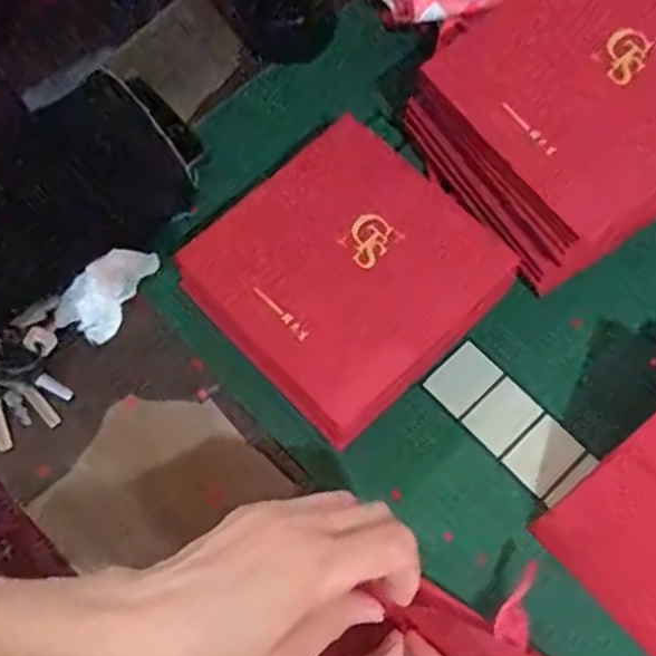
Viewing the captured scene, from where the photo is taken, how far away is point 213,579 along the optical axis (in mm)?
284

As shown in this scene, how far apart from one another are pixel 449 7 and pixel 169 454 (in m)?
0.326

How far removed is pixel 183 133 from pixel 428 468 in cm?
29.9

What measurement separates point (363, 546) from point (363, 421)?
0.353 ft

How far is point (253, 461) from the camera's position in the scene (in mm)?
406

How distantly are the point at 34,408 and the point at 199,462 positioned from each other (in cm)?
10.2

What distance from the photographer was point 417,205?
404 millimetres

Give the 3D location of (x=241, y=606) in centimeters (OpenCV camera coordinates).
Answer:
(-3.4, 11.1, 27.7)

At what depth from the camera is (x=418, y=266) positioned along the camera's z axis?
1.303ft

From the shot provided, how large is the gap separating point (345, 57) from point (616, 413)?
304 mm

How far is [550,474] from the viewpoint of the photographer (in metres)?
0.388

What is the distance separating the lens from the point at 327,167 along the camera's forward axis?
0.415 meters

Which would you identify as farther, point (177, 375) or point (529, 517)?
point (177, 375)

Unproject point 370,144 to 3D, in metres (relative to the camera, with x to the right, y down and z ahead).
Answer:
(0.025, -0.107, 0.416)

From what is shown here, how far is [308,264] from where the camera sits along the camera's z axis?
403mm

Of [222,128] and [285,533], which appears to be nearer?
[285,533]

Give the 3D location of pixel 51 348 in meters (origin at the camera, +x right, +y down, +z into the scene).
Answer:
(-0.167, 0.013, 0.429)

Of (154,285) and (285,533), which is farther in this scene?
(154,285)

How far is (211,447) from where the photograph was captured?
1.337 ft

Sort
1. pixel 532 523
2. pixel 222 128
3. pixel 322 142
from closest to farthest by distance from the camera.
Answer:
1. pixel 532 523
2. pixel 322 142
3. pixel 222 128

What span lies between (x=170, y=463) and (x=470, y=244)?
0.696 feet

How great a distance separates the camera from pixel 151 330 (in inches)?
16.85

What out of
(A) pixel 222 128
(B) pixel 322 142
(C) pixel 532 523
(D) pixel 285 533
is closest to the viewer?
(D) pixel 285 533
